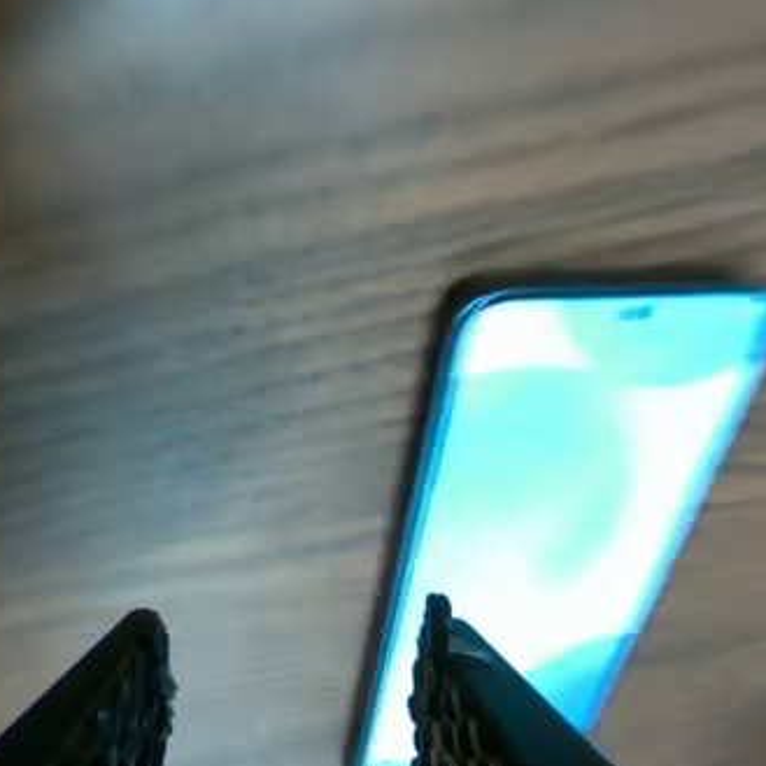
From where the picture was taken, the phone at (594, 380) is about fifteen centimetres away.
To be in line with the phone at (594, 380), the fingertips should slide six centimetres to the right.
